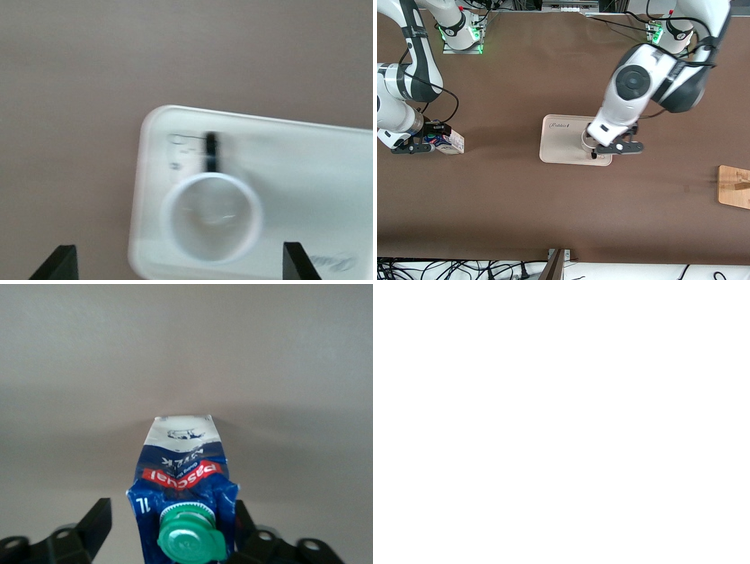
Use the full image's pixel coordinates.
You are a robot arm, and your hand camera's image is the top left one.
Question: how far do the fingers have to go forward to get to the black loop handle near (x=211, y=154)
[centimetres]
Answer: 24.5 cm

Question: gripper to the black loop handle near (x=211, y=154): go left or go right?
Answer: right

